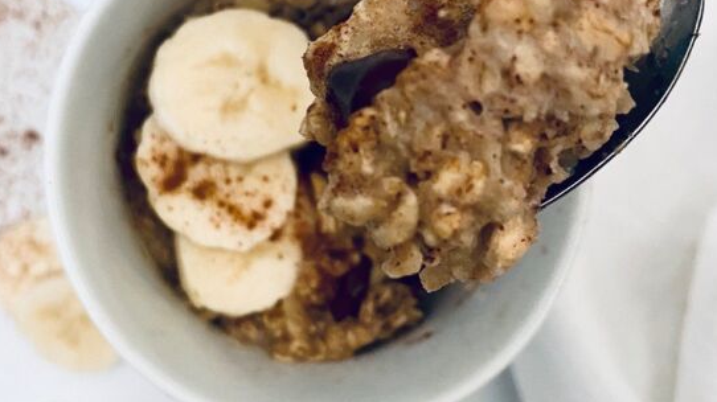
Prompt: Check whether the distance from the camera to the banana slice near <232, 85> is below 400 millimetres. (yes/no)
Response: Yes

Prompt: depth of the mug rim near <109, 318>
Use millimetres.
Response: 306 millimetres

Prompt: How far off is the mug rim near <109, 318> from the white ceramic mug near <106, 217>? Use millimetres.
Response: 26 millimetres

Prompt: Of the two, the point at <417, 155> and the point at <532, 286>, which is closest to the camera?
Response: The point at <417, 155>

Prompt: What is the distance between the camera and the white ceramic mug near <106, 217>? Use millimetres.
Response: 325 millimetres

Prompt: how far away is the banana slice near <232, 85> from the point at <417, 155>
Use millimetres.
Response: 77 millimetres

